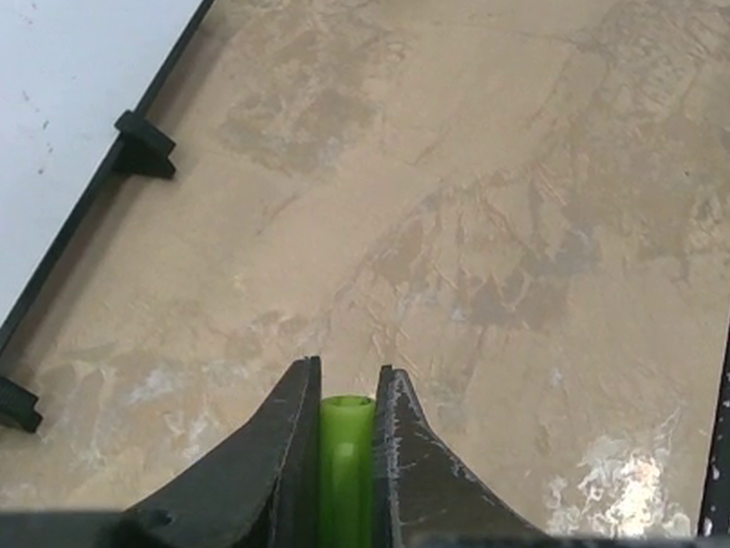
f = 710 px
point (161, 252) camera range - 36.6 cm
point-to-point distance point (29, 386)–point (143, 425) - 6.0 cm
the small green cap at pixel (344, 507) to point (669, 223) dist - 30.2 cm
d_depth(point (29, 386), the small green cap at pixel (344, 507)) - 20.5 cm
